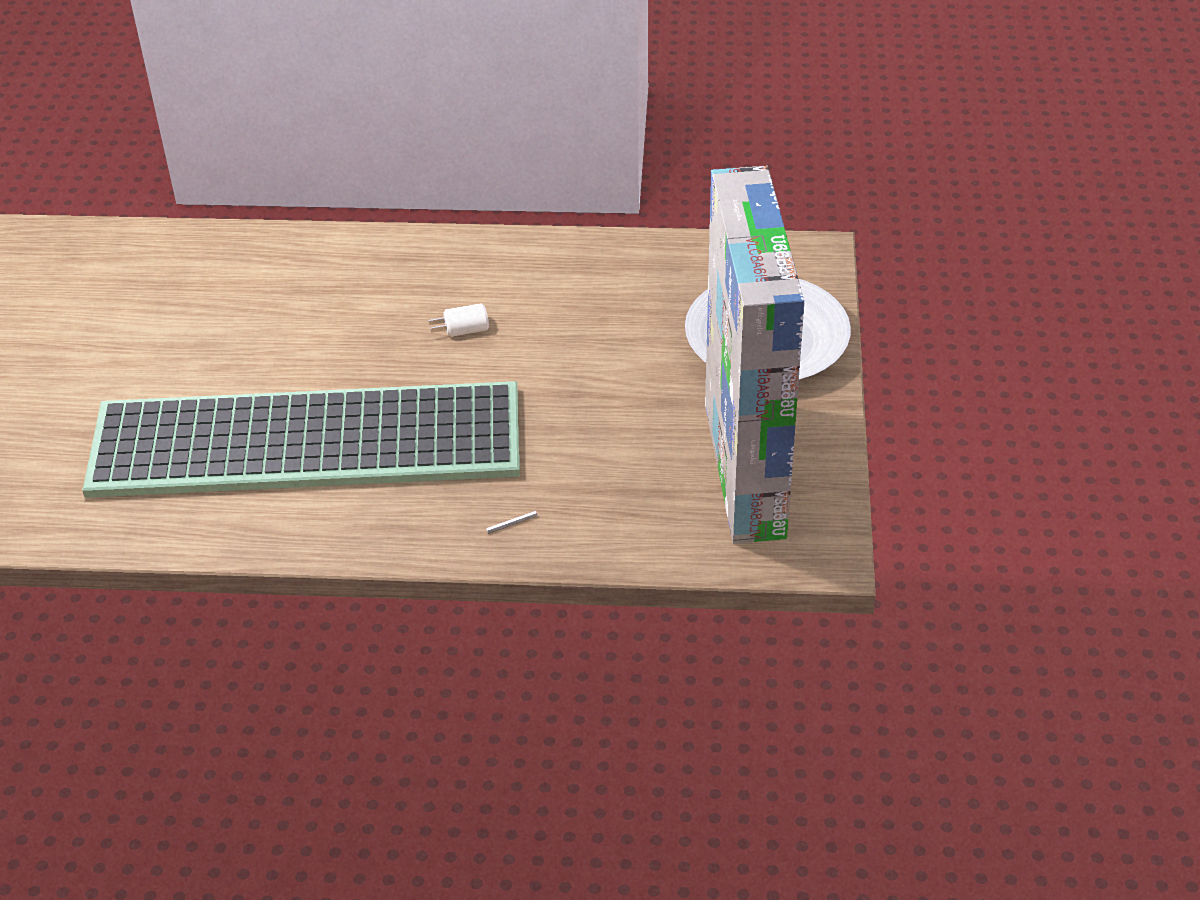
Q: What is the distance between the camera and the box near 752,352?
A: ~1.62 metres.
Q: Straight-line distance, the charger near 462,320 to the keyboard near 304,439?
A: ~0.23 metres.
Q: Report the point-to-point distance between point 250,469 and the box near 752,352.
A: ~0.55 metres.
